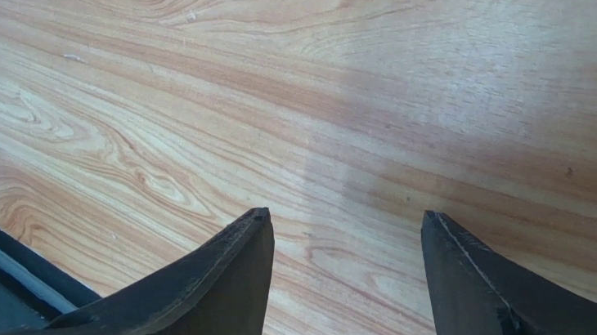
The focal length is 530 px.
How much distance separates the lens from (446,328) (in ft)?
0.422

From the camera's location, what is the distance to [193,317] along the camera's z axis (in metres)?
0.083

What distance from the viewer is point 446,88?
13.9 centimetres

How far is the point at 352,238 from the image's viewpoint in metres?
0.170

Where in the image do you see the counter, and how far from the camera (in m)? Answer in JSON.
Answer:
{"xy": [453, 20], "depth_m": 0.134}

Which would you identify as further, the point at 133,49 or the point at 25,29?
the point at 25,29

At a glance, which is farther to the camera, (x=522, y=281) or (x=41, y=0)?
(x=41, y=0)

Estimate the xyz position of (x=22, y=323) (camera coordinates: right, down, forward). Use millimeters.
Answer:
(-168, 96, 343)

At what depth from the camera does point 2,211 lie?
0.332m

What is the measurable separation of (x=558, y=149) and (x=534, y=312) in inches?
2.46

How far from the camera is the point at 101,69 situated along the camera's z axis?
0.239m

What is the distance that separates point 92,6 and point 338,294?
0.161 metres

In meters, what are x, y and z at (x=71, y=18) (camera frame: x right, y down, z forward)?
(-0.100, -0.067, 0.246)

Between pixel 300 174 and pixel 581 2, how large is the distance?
0.099 meters

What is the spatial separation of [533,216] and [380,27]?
6.7cm

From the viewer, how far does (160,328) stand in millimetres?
73

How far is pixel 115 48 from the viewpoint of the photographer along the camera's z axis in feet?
0.752

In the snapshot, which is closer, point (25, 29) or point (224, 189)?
point (224, 189)
